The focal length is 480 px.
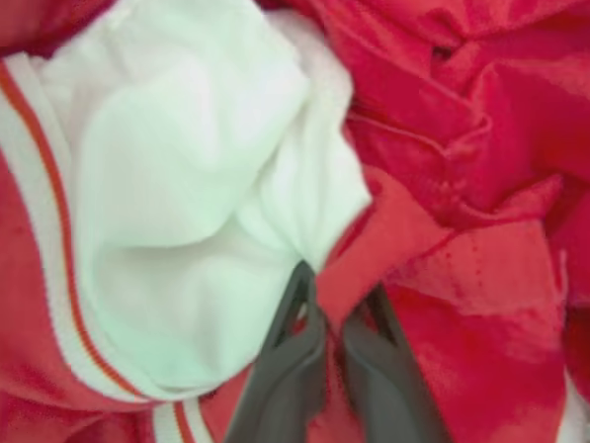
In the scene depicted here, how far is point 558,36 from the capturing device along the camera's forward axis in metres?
0.116

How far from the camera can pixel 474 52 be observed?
4.56 inches

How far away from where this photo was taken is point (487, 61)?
114 millimetres

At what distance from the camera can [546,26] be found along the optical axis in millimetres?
116
